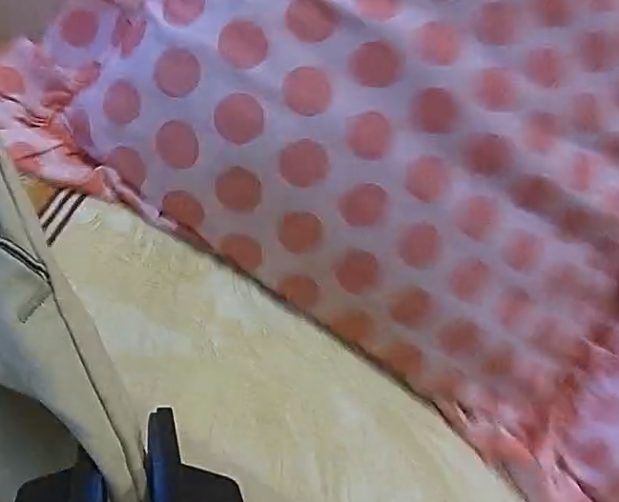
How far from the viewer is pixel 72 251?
0.278 meters

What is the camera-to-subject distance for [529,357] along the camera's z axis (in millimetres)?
424

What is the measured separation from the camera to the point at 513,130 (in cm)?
36.1

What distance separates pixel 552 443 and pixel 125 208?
376 millimetres

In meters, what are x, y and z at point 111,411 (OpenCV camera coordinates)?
(-0.035, 0.029, 0.098)

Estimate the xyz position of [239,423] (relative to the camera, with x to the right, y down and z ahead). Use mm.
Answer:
(-31, 81, 271)

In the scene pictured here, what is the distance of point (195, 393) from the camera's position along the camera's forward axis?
0.870 feet

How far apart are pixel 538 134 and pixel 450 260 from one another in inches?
4.03

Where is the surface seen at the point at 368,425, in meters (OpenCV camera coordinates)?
(0.038, 0.100, 0.335)

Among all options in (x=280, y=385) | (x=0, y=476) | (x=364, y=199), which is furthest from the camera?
(x=364, y=199)

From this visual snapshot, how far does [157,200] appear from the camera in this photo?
35.6 centimetres

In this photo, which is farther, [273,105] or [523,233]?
[523,233]

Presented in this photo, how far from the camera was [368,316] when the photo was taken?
1.256ft

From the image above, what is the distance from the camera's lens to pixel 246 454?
26.0 cm

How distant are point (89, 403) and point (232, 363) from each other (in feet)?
0.663

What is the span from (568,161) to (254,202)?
0.218m

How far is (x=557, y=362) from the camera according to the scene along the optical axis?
44.6 centimetres

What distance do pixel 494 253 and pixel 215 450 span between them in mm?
231

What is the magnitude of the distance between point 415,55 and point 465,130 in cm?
5.5

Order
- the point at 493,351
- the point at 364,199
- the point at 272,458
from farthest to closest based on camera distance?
the point at 493,351 > the point at 364,199 > the point at 272,458

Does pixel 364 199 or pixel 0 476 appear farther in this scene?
pixel 364 199

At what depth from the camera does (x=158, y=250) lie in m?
0.322

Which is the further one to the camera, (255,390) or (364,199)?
(364,199)
